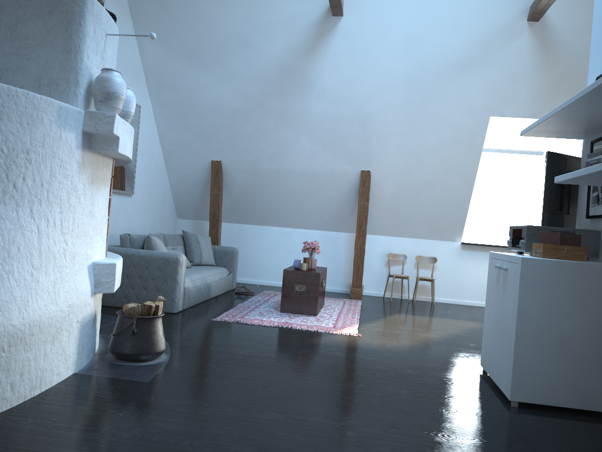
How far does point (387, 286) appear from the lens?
26.3 feet

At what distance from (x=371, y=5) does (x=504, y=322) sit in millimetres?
4103

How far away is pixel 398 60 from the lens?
636 centimetres

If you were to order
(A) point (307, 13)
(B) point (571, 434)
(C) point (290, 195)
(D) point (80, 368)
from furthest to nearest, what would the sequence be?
(C) point (290, 195) > (A) point (307, 13) > (D) point (80, 368) > (B) point (571, 434)

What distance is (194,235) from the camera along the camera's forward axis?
7198 millimetres

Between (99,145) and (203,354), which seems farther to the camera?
(203,354)

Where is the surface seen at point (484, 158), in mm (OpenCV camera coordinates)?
(4834, -1777, 13763)

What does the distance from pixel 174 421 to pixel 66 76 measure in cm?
211

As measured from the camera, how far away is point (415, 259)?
812cm

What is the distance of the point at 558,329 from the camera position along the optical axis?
316cm

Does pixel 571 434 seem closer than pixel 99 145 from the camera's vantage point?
Yes

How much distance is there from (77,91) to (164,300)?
149cm

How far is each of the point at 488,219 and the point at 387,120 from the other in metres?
18.3

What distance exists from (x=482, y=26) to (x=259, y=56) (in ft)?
8.80

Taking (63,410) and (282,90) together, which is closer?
(63,410)

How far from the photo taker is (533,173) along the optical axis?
13.6 m

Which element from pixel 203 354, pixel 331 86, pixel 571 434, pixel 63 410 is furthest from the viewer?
pixel 331 86

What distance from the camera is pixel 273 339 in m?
4.50

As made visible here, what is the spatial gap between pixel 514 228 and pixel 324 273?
9.81ft

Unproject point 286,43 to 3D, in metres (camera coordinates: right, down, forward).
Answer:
(-0.19, -2.25, 6.44)

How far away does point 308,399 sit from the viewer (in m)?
3.02

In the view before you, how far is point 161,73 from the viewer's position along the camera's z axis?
6972 mm

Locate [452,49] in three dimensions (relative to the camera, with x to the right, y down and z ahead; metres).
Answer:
(1.80, -2.09, 6.17)
